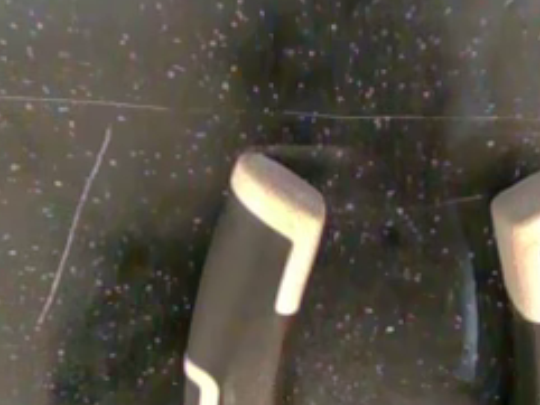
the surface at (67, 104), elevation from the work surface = 0.0 centimetres
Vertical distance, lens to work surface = 9.6 centimetres
